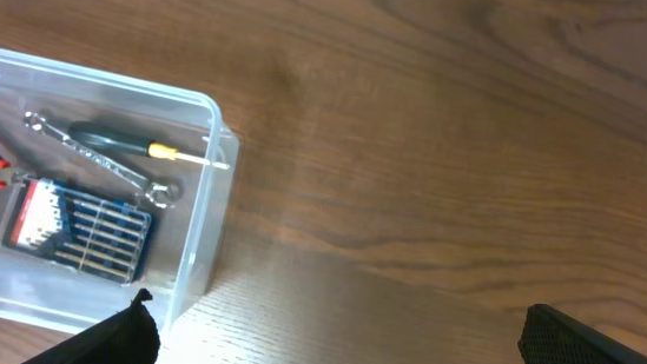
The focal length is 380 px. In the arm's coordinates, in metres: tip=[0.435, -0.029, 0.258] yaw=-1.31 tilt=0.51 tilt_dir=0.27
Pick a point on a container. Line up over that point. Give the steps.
Container: pixel (24, 290)
Where the gripper would land: (338, 257)
Error right in the picture: about -0.304 m
Error up in the picture: about -0.035 m
Picture right, in the arm's axes = (cos(yaw), sin(yaw)) = (cos(-1.31), sin(-1.31)) = (0.258, -0.966)
Picture up, in the arm's axes = (-sin(yaw), cos(yaw)) = (0.966, 0.258)
Move = error right * picture right + error up * picture up = -0.304 * (0.258, -0.966) + (-0.035) * (0.966, 0.258) = (-0.112, 0.285) m
Goal = tip + move = (0.435, -0.029) + (-0.112, 0.285) = (0.323, 0.256) m
Distance to move = sqrt((-0.112)^2 + 0.285^2) = 0.306 m
Already lined up (within 0.02 m)? 0.306 >= 0.02, so no
